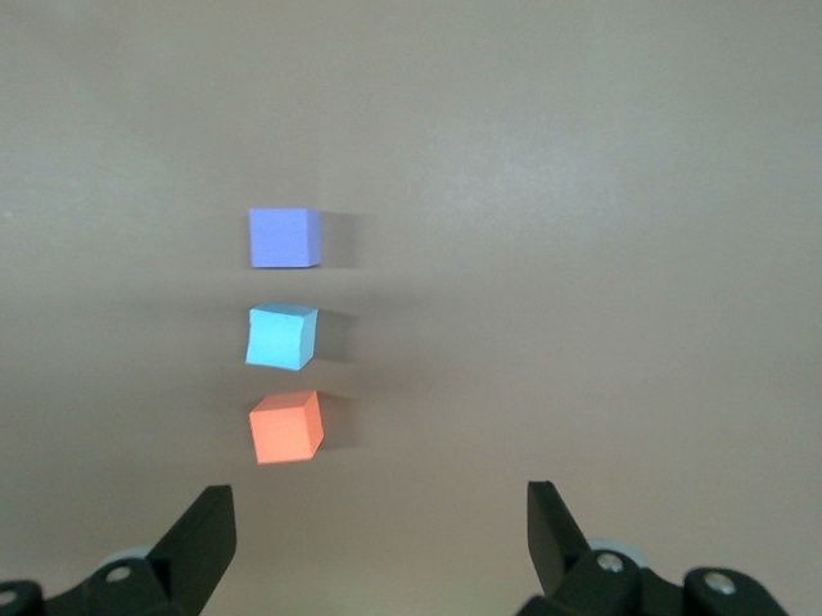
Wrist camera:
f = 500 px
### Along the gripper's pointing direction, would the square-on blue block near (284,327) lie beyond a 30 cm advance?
yes

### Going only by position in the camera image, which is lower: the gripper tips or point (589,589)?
point (589,589)

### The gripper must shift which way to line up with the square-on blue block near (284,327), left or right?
left

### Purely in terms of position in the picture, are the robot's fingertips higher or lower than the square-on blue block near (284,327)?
lower

